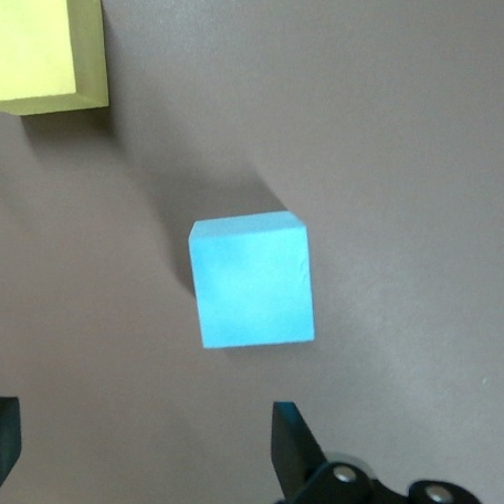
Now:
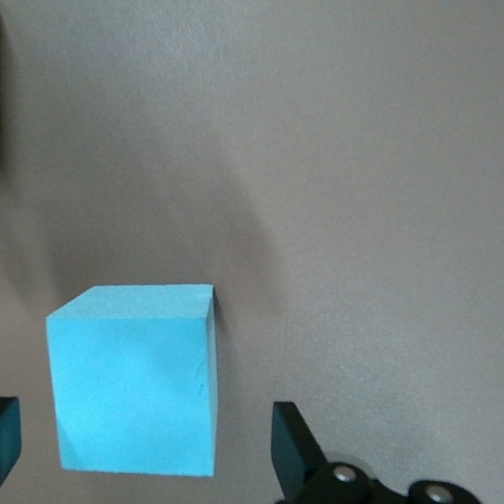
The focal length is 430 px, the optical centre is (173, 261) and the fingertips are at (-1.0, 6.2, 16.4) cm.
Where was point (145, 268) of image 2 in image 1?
[235, 204]
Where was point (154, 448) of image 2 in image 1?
[270, 324]
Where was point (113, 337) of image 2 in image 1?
[239, 249]
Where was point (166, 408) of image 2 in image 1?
[279, 295]
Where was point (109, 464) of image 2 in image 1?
[238, 340]
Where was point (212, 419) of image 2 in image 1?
[312, 300]
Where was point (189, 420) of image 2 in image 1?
[296, 302]
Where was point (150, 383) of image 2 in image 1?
[267, 278]
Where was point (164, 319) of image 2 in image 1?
[275, 233]
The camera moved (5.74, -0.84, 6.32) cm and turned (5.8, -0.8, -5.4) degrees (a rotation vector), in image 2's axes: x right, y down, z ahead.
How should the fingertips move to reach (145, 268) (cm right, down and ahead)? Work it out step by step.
Same point in image 1: (235, 204)
Lens distortion: small
With the camera's turn undone = (235, 204) rotated by (-5.8, 0.8, 5.4) degrees = (244, 254)
Shift in x = 244 - 145 = 99 px
Pixels from centre = 244 - 173 = 71 px
Depth = (focal length × move right - pixels from centre × move ahead) / shift = (430 × 5.74 - 71 × 6.32) / 99 = (2468.2 - 448.72) / 99 = 2019.48 / 99 = 20.4 cm
Right of the camera = (x - centre x) × depth / focal length = (145 - 173) × 20.4 / 430 = -1.3 cm
Down from the camera = (y - centre y) × depth / focal length = (268 - 261) × 20.4 / 430 = 0.3 cm
From the fingertips = (right, down, depth) - fingertips = (-1.3, 0.3, 20.4) - (-1.0, 6.2, 16.4) = (-0.3, -5.9, 4.0) cm
Between the fingers? no
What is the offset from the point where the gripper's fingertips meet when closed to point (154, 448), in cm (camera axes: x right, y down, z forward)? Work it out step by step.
Same point in image 1: (270, 324)
Lens distortion: small
With the camera's turn undone = (270, 324) rotated by (-5.8, 0.8, 5.4) degrees = (270, 379)
Shift in x = 270 - 154 = 116 px
Pixels from centre = 270 - 173 = 97 px
Depth = (focal length × move right - pixels from centre × move ahead) / shift = (430 × 5.74 - 97 × 6.32) / 116 = (2468.2 - 613.04) / 116 = 1855.16 / 116 = 16.0 cm
Right of the camera = (x - centre x) × depth / focal length = (154 - 173) × 16.0 / 430 = -0.7 cm
Down from the camera = (y - centre y) × depth / focal length = (448 - 261) × 16.0 / 430 = 7.0 cm
From the fingertips = (right, down, depth) - fingertips = (-0.7, 7.0, 16.0) - (-1.0, 6.2, 16.4) = (0.3, 0.8, -0.4) cm
Between the fingers? yes
